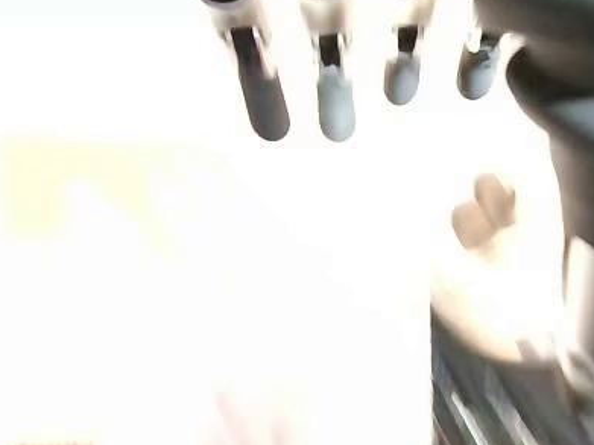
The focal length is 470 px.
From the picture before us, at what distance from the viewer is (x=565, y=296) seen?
119mm

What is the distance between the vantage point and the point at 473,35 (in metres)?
0.139

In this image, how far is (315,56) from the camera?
0.165 m

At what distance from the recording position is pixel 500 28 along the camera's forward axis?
70 millimetres

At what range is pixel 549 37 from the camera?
0.064m

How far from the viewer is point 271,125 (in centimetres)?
17.1

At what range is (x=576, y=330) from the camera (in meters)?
0.124

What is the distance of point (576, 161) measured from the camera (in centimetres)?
7.8
